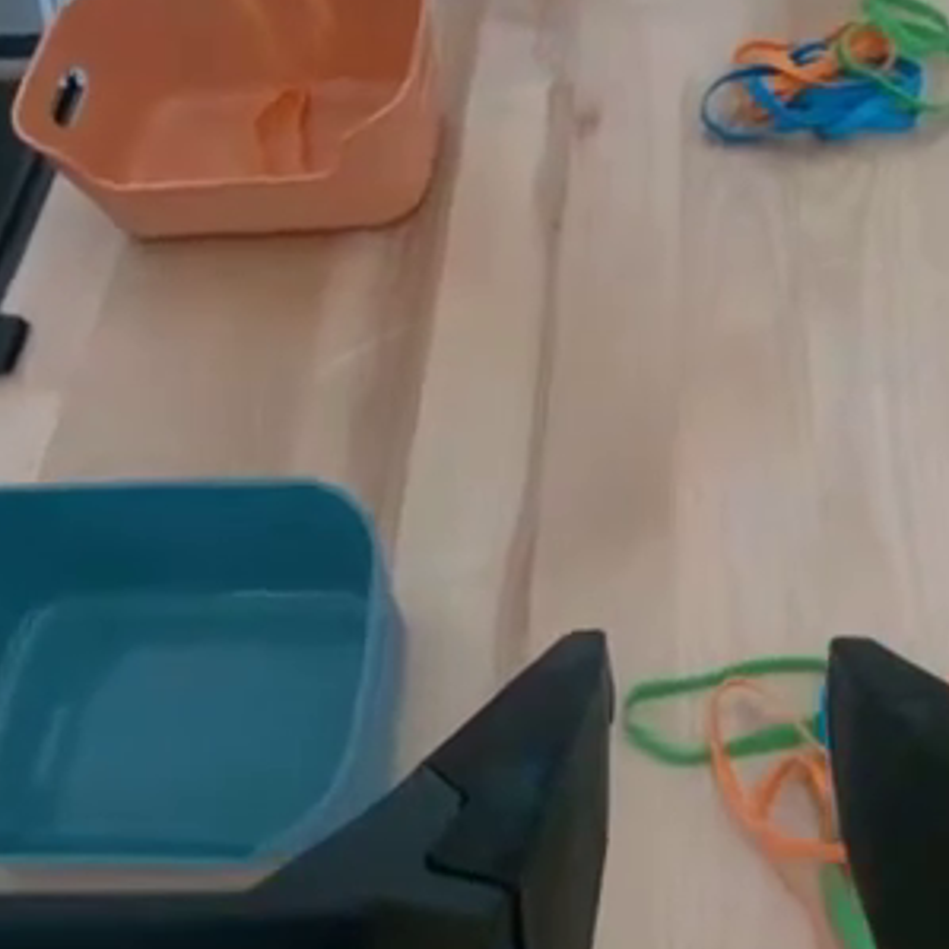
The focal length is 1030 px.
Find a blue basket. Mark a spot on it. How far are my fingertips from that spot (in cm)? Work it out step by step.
Where the fingertips would meet: at (724, 677), depth ≈ 10.9 cm
Blue basket: at (138, 718), depth ≈ 32.3 cm
Ahead = object depth - fingertip depth = 32.3 - 10.9 = 21.4 cm
Right of the fingertips ≈ -16.5 cm
Down from the fingertips ≈ 5.0 cm
Distance = √(ahead² + right² + down²) = √(21.4² + (-16.5)² + 5.0²) = 27.5 cm
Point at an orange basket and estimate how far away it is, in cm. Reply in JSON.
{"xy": [195, 46], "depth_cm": 44.2}
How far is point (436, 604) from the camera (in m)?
0.336
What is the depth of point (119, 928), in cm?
3.4
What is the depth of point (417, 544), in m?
0.347
